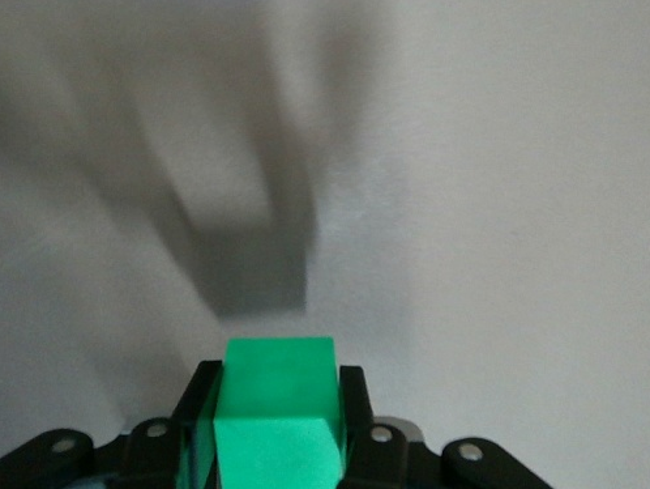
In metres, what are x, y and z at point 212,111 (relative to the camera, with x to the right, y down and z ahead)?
(-0.033, -0.039, 0.145)

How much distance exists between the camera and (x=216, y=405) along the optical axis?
0.147 m

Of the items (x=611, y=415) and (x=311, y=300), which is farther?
(x=611, y=415)

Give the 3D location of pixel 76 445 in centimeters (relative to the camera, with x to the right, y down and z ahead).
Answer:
(-5.4, 4.4, 11.0)

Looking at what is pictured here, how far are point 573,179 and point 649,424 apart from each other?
0.563 feet

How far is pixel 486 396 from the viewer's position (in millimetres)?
241

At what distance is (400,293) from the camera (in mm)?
197

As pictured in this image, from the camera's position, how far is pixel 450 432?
0.832 feet

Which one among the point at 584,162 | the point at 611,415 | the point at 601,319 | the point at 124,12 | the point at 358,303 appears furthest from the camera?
the point at 611,415

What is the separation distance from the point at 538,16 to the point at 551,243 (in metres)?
0.085

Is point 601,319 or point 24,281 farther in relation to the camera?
point 601,319

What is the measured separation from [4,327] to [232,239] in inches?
3.65

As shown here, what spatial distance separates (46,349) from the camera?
0.192 metres

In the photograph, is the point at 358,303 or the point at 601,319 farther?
the point at 601,319

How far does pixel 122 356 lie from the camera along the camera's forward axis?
0.199 metres

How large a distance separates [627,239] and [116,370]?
8.13 inches

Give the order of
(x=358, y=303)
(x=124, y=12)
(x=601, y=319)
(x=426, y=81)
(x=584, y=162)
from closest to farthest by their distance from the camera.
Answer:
(x=124, y=12)
(x=426, y=81)
(x=584, y=162)
(x=358, y=303)
(x=601, y=319)

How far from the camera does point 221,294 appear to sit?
18.7 centimetres

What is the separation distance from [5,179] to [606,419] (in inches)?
11.30

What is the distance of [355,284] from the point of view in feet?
0.628

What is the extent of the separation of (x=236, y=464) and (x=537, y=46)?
14.4 centimetres

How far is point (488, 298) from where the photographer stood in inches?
8.05

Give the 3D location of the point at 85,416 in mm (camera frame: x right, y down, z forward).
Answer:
(-103, 74, 217)
